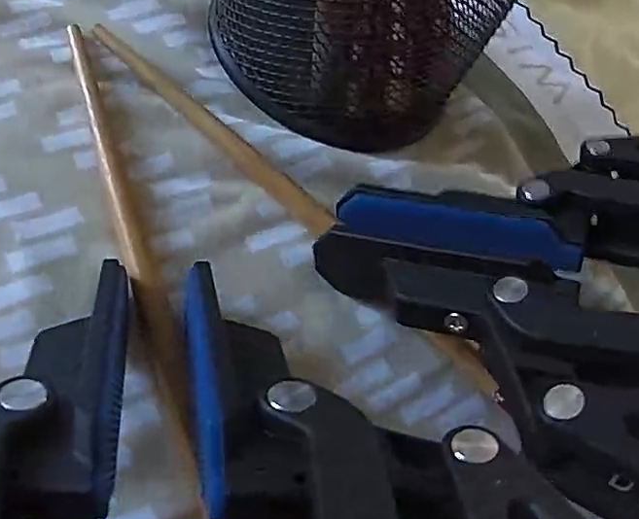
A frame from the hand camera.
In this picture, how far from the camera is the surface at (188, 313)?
around 11.0 centimetres
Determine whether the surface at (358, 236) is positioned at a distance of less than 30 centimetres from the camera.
yes
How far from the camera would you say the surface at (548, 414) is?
around 9.1 centimetres
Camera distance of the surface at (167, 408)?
around 11.8 centimetres
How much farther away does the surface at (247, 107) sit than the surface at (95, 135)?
around 2.3 centimetres
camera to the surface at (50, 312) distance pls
around 11.6 centimetres
